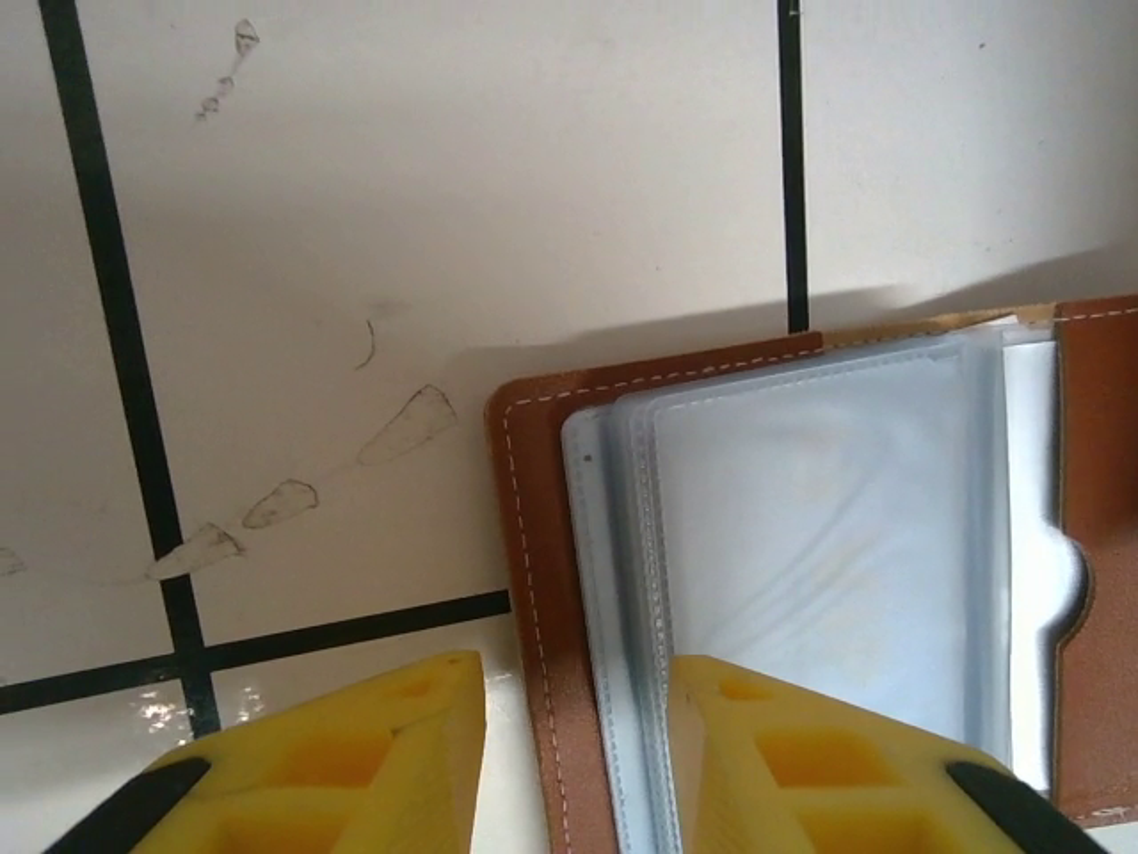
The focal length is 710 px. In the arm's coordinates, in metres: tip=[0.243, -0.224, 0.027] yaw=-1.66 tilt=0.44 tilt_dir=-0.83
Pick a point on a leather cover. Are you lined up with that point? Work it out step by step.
Leather cover: at (1096, 751)
Spot straight below the gripper: (551, 648)
Gap right in the image ≈ 0.110 m
Gap up in the image ≈ -0.034 m
Image right, in the arm's axes = (cos(yaw), sin(yaw)) = (cos(-1.66), sin(-1.66)) = (-0.089, -0.996)
Image up, in the arm's axes = (-sin(yaw), cos(yaw)) = (0.996, -0.089)
Move = gap right × image right + gap up × image up = 0.110 × (-0.089, -0.996) + (-0.034) × (0.996, -0.089) = (-0.044, -0.107) m
New position = tip + move = (0.243, -0.224) + (-0.044, -0.107) = (0.199, -0.331) m
Length of the move = √((-0.044)² + (-0.107)²) = 0.116 m
Lined up (within 0.02 m)? 0.116 ≥ 0.02, so no
